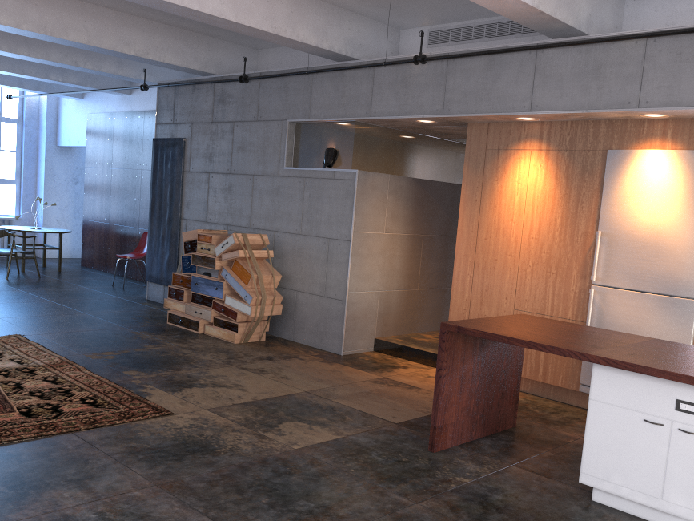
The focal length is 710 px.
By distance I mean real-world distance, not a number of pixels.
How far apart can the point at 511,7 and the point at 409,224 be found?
341 centimetres

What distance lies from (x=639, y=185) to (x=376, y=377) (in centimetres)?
313

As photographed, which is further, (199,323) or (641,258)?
(199,323)

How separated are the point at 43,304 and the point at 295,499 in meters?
7.18

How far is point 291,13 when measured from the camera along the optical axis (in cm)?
773

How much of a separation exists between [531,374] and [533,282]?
36.5 inches

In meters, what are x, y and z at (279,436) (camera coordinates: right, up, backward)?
(-0.50, -1.31, -5.23)

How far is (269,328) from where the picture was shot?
9.15m

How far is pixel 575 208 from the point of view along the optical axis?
22.1 ft

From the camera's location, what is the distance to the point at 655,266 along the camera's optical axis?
20.2 ft

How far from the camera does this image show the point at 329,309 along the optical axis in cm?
838

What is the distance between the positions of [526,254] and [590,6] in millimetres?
2369

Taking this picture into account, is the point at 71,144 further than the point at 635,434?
Yes

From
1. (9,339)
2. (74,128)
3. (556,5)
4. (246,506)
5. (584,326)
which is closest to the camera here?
(246,506)

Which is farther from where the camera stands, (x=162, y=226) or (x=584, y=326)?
(x=162, y=226)

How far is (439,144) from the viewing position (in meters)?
9.41

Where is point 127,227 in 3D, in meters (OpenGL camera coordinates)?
(-4.20, 0.63, -13.69)

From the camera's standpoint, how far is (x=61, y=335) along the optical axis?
8103 millimetres

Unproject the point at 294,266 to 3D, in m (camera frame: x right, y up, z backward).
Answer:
(-0.64, -0.08, -8.80)

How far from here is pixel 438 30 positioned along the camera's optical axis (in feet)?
28.1

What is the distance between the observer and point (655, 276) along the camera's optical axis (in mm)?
6150

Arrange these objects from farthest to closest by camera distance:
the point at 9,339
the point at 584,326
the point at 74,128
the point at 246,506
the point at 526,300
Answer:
the point at 74,128 → the point at 9,339 → the point at 526,300 → the point at 584,326 → the point at 246,506

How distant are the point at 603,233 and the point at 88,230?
37.2 feet
